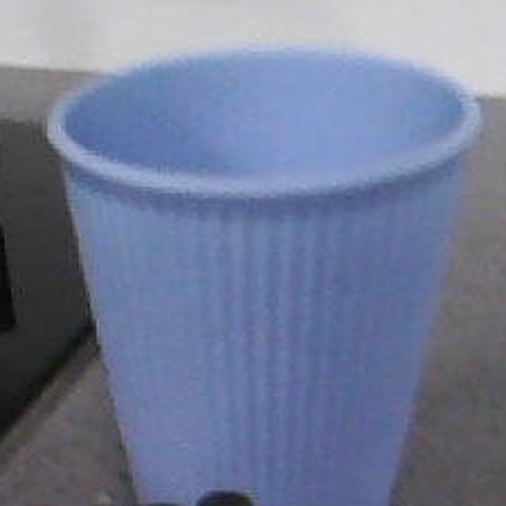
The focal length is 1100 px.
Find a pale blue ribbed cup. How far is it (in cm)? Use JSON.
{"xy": [261, 194], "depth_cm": 18.1}
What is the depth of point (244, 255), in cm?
19.1
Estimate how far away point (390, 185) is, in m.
0.19
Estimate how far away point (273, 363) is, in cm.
20.5
